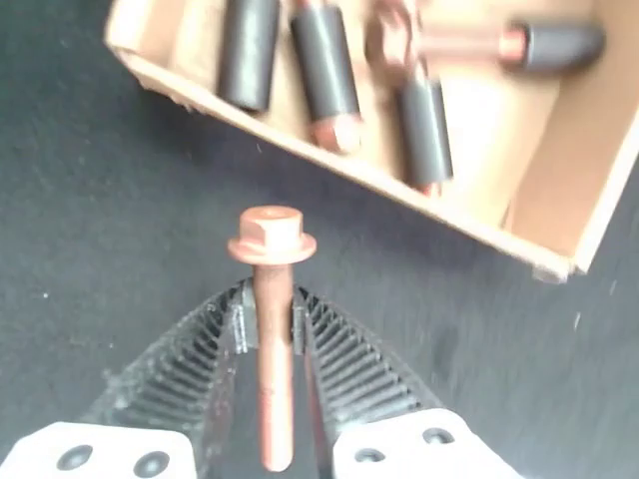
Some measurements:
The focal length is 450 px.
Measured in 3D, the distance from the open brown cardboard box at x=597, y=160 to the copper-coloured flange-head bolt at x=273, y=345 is 13.2 cm.
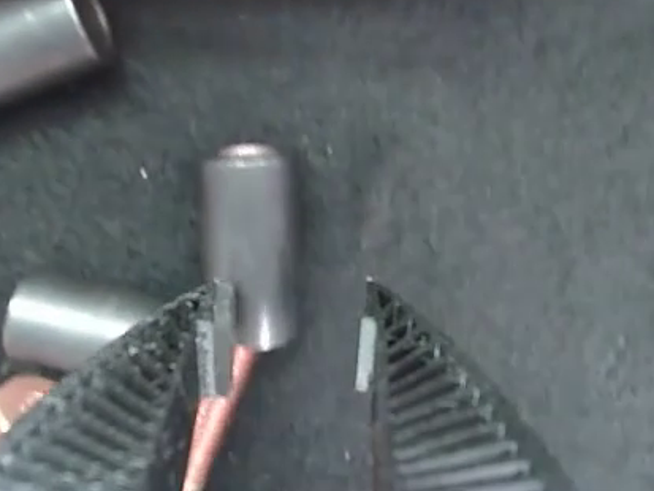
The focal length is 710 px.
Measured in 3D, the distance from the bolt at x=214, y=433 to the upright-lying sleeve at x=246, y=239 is 4.1 cm.
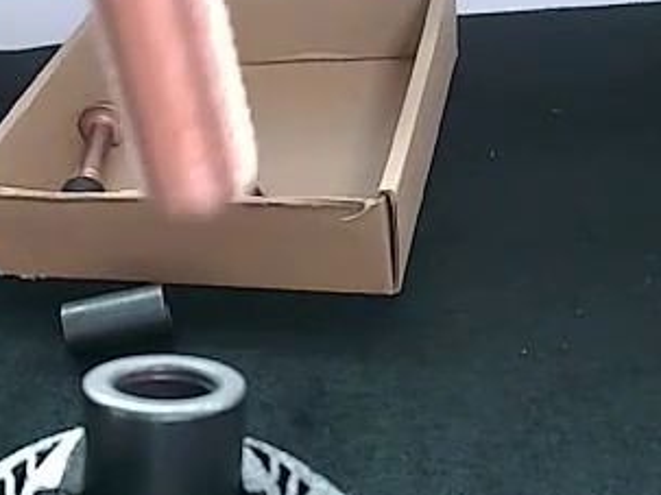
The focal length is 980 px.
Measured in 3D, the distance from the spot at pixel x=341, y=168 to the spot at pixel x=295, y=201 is 8.5 cm.
